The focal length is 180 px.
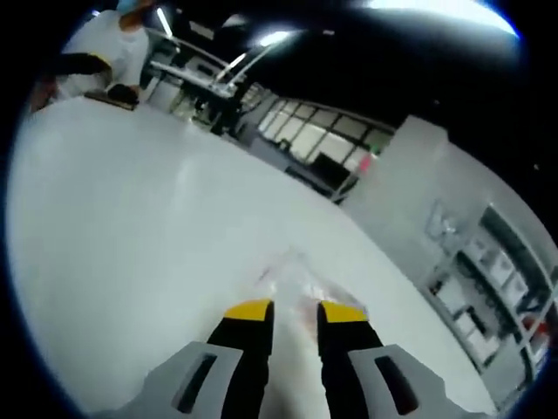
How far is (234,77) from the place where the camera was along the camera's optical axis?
0.394 metres

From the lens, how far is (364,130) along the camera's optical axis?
347.9 cm

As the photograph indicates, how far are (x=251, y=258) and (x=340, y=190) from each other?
103.80 inches

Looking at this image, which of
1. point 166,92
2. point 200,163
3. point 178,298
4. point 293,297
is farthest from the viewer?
point 166,92

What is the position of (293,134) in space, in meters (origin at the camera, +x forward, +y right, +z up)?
(4.668, 0.066, 2.243)

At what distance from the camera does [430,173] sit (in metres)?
1.958

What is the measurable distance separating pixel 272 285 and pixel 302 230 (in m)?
0.185

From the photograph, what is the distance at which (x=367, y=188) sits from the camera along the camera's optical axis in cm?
250.3

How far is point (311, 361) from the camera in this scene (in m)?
0.105

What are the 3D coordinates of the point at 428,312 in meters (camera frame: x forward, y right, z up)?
(0.483, 0.517, -0.357)

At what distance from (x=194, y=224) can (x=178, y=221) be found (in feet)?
0.056

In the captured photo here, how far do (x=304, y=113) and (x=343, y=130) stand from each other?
1397 millimetres

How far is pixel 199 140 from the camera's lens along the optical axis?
372 mm

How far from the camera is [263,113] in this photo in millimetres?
4746

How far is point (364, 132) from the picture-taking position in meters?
3.460

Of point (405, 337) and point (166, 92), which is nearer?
point (405, 337)

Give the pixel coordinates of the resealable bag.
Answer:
(292,284)

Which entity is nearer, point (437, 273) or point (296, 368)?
point (296, 368)
